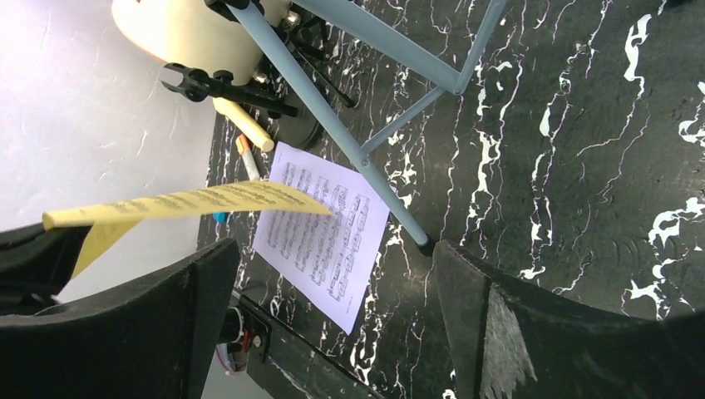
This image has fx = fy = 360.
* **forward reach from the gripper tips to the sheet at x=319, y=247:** 22.0 cm.
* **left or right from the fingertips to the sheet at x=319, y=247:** Left.
